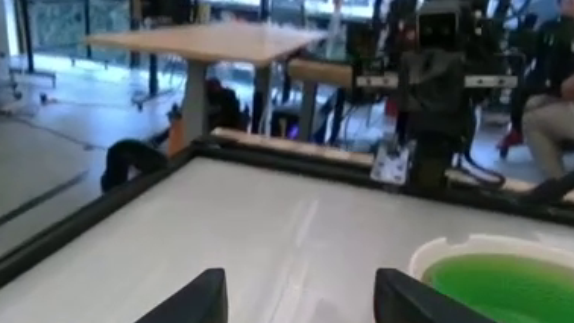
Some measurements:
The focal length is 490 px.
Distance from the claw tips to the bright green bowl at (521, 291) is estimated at 0.335 m.
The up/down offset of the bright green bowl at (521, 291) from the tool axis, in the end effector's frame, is 0.135 m down.
